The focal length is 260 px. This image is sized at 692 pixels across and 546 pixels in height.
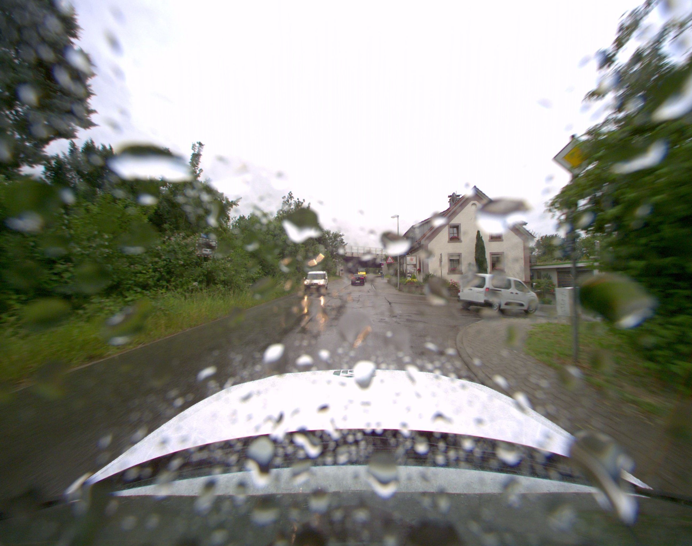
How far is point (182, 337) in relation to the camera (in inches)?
293

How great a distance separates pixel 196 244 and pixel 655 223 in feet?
39.6

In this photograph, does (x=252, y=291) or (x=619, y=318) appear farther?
(x=252, y=291)

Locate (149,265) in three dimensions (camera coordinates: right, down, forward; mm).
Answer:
(-7284, -232, 9370)

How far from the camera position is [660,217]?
2496 millimetres

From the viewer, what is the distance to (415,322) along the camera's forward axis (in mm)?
7956

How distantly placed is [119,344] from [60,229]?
399cm

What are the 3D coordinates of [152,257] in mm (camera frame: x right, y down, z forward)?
(-6272, -436, 8182)

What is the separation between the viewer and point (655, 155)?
2375 mm

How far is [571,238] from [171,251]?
11526 mm

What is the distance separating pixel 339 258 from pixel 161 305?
6966 centimetres

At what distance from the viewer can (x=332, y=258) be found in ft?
238

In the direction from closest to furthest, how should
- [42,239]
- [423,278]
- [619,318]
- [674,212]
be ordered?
[674,212]
[619,318]
[42,239]
[423,278]

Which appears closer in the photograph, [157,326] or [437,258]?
[157,326]

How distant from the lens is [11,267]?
484 cm

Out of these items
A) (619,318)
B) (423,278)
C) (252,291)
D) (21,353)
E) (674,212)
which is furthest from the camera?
(423,278)

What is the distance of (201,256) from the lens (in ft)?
34.7

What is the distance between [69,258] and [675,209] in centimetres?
1026

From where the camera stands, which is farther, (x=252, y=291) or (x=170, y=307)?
(x=252, y=291)

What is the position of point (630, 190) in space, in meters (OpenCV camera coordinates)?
(2.47, -0.71, 2.29)

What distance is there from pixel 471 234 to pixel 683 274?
22.0 metres

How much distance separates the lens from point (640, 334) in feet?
8.59

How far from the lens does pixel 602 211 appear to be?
268 centimetres
